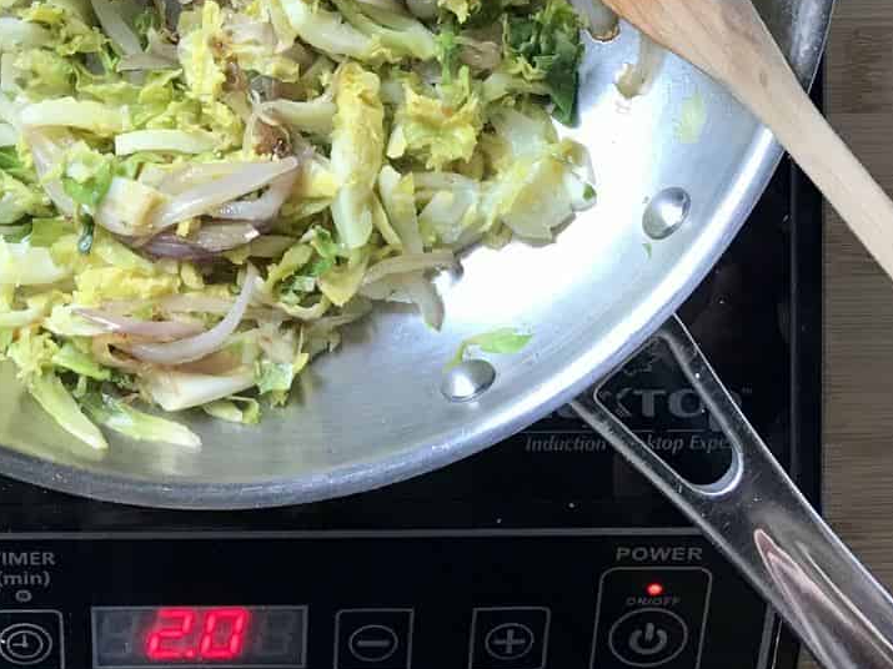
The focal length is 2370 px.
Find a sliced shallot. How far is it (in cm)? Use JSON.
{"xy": [201, 338], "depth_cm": 51.8}
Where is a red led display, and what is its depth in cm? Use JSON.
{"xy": [196, 633], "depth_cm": 54.0}
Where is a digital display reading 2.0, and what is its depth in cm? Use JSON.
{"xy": [200, 638], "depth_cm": 54.0}
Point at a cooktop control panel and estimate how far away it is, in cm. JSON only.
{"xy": [175, 629], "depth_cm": 53.9}
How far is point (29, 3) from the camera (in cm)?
54.7
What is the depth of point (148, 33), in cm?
55.0
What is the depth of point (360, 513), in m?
0.534
